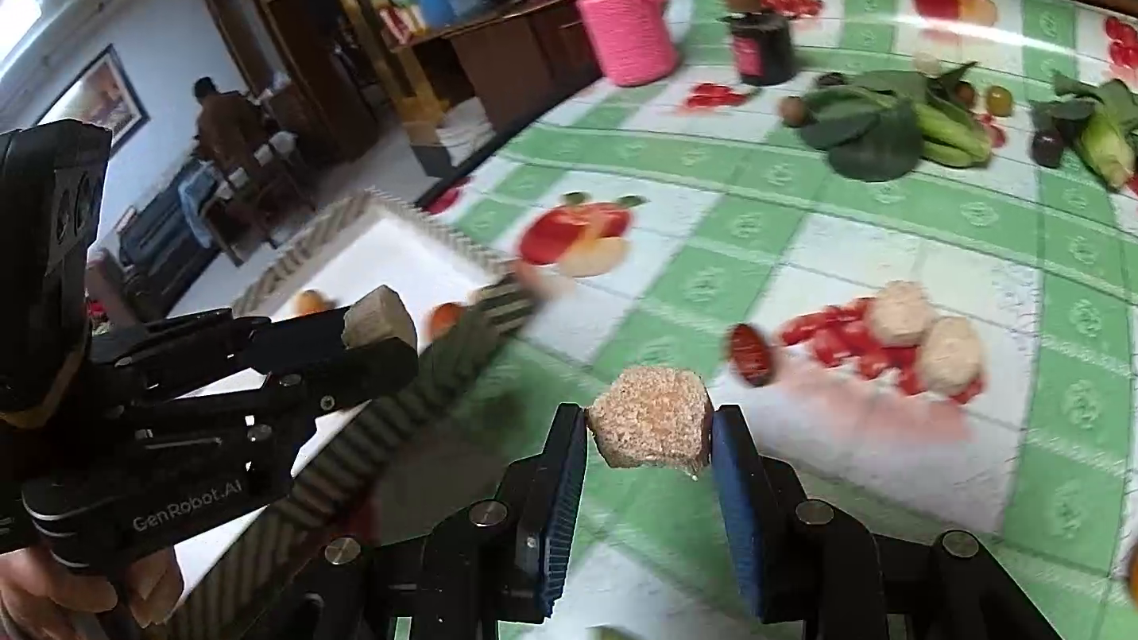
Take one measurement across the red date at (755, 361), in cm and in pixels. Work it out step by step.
True size ≈ 2.8 cm
Endpoints: (729, 330), (772, 381)
Size in pixels = √((772 - 729)² + (381 - 330)²) = 67 px
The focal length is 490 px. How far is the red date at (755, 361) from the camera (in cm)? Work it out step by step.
Depth = focal length · true size / size in pixels = 490 · 2.8 / 67 = 20.5 cm
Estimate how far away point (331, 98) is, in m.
2.964
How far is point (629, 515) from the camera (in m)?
0.176
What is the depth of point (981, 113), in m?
0.293
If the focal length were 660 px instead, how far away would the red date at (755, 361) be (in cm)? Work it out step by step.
Depth = focal length · true size / size in pixels = 660 · 2.8 / 67 = 27.6 cm
